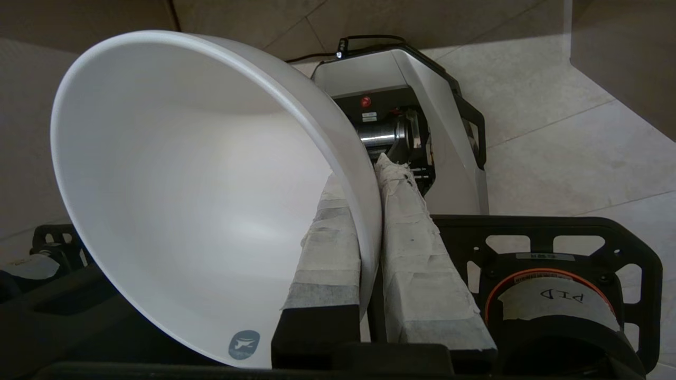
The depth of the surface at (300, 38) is 1182 mm.
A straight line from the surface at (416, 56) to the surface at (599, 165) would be 703 mm long.
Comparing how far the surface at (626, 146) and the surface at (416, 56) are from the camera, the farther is the surface at (626, 146).
